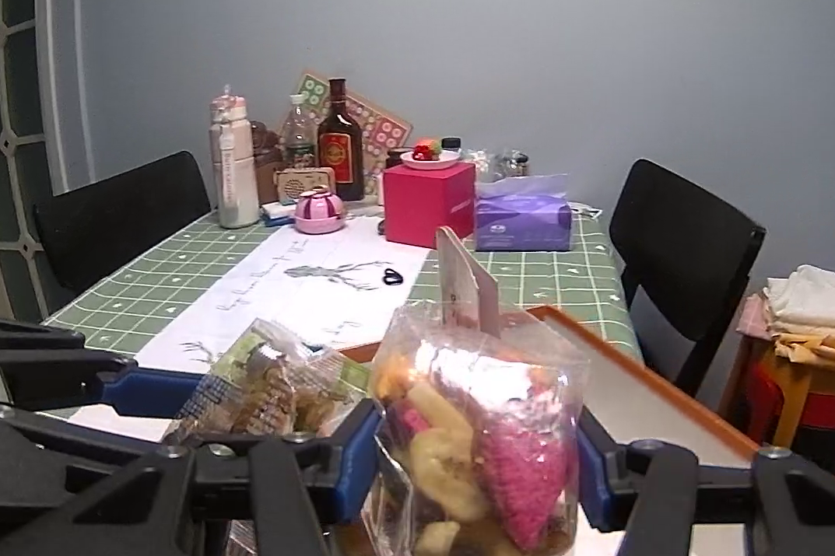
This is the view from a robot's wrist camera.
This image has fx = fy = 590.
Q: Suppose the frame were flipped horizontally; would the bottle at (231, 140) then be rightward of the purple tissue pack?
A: yes
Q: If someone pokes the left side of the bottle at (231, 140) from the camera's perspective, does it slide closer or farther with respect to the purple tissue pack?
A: closer
